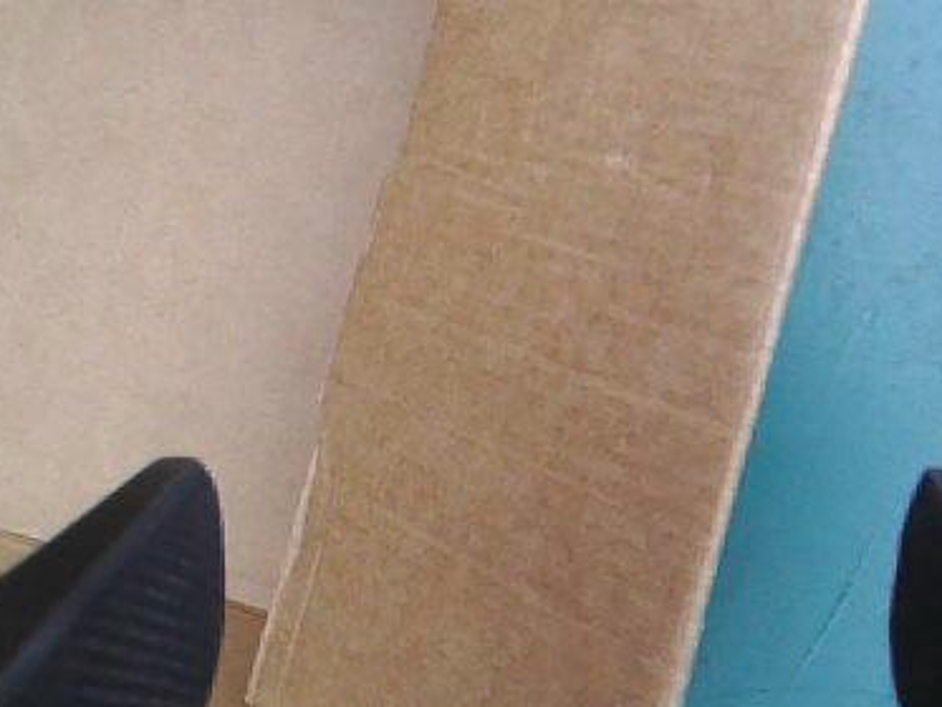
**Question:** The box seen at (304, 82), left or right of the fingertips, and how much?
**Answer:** left 6.4 cm

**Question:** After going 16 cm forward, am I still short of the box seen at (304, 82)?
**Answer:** yes

